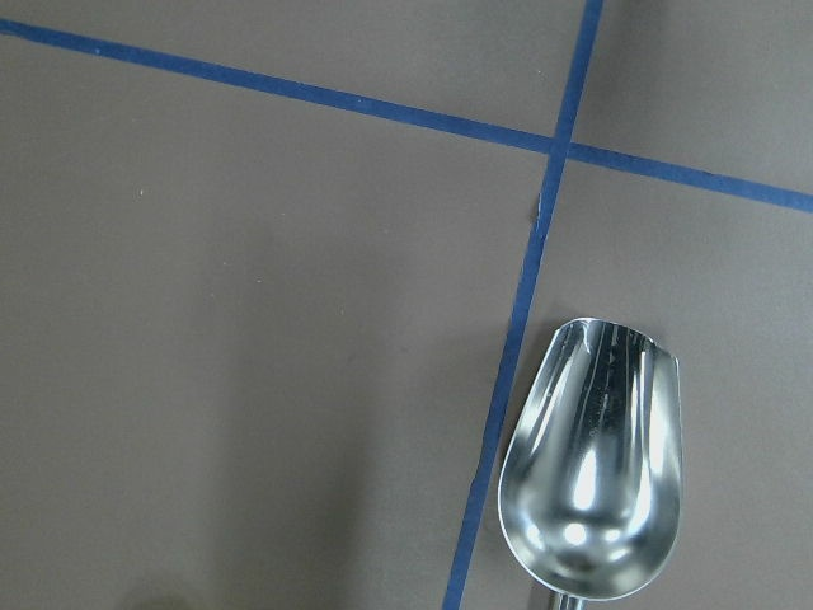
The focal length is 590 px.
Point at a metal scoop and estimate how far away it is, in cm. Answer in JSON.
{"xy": [591, 472], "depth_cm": 33.3}
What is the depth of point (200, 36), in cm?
35.7
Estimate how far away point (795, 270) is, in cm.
34.6
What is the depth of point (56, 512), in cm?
36.3
